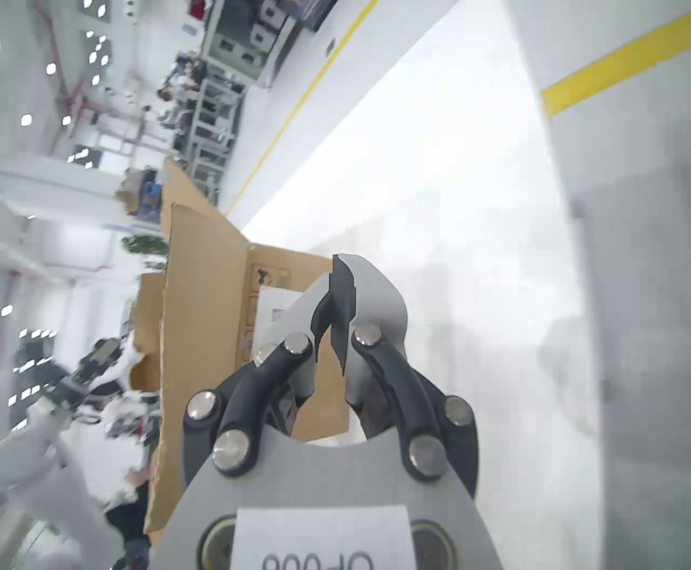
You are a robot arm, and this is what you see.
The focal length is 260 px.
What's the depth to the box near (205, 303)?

24 cm

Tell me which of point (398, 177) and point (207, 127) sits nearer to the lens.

point (398, 177)

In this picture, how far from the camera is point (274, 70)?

317 cm

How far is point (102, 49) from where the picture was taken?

478 cm

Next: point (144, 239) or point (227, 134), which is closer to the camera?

point (227, 134)

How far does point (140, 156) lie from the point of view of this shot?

555 cm

